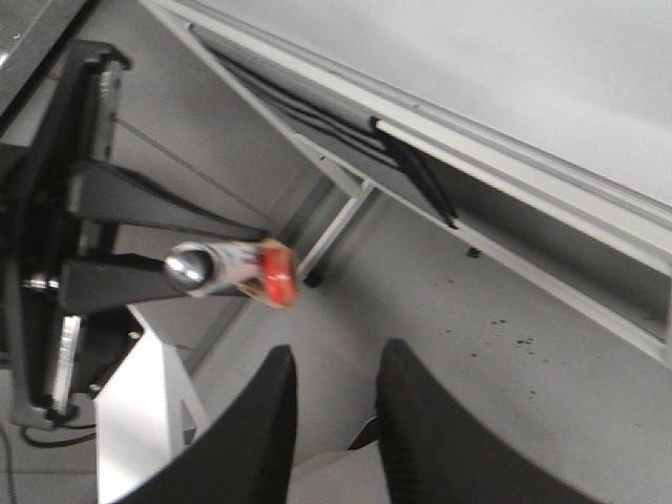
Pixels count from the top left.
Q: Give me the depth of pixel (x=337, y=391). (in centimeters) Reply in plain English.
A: It's roughly 128.6 centimeters from the lens.
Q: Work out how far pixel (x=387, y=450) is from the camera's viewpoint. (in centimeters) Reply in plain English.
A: Approximately 11.2 centimeters.
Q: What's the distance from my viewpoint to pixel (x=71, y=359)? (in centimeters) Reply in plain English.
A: Its depth is about 21.6 centimeters.
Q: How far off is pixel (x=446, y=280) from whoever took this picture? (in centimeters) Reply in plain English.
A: Somewhere near 124.8 centimeters.
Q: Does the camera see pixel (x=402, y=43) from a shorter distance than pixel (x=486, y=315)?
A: Yes
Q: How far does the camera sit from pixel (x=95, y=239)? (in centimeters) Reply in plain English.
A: Looks like 21.8 centimeters.
